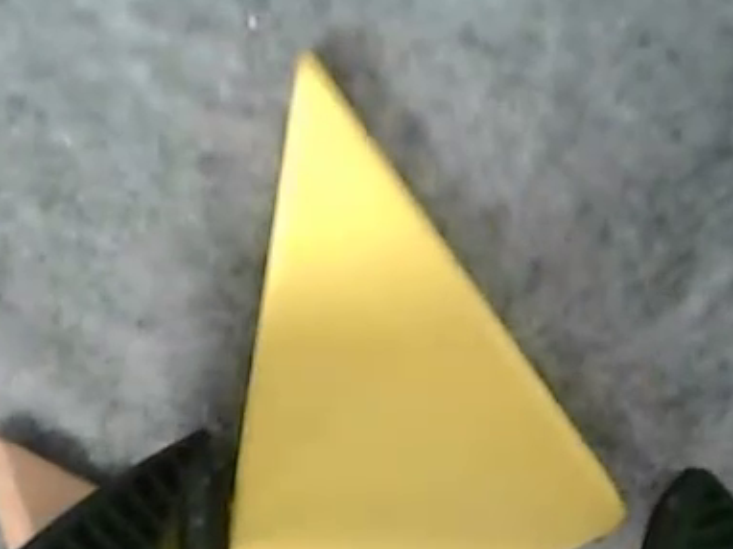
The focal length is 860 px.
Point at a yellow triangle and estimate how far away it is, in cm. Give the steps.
Location: (413, 473)
Opposite edges: (247, 393), (583, 443)
Span in the image = √((583 − 247)² + (443 − 393)²) = 340 px
Physical span ≈ 4.2 cm
Depth = focal length × physical span ÷ span in the image = 860 × 4.2 ÷ 340 = 10.6 cm
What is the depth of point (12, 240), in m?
0.103
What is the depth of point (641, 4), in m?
0.090
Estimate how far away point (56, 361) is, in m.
0.109
